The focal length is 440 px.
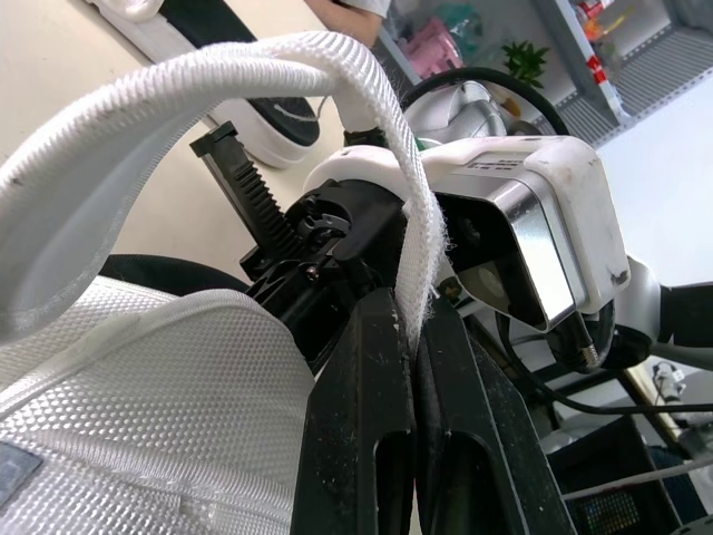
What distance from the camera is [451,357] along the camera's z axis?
0.068m

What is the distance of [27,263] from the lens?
65mm

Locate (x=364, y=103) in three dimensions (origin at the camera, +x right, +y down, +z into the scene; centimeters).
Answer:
(0.1, -2.7, 7.1)

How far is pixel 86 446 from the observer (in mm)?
74

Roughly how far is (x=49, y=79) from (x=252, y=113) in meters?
0.105

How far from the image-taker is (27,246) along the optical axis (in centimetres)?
6.2

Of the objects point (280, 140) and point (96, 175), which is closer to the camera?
point (96, 175)

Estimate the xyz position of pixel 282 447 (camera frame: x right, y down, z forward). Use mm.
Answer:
(-17, 41, 99)

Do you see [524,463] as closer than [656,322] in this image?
Yes

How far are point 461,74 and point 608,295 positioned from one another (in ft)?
0.391

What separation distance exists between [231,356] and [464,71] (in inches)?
5.95

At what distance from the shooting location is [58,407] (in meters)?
0.075

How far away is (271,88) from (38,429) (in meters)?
0.067

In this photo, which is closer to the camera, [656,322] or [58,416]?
[58,416]

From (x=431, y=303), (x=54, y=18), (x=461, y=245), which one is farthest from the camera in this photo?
(x=54, y=18)

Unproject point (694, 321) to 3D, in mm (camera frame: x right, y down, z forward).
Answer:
(216, 34, 277)

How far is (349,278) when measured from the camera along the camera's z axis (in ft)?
0.410

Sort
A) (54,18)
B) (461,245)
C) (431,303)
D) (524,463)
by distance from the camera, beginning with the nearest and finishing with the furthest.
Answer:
(524,463), (431,303), (461,245), (54,18)

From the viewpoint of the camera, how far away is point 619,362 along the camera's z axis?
0.955 feet

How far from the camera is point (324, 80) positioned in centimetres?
6.6

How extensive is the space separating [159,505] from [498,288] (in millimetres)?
89

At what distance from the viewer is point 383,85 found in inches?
2.79
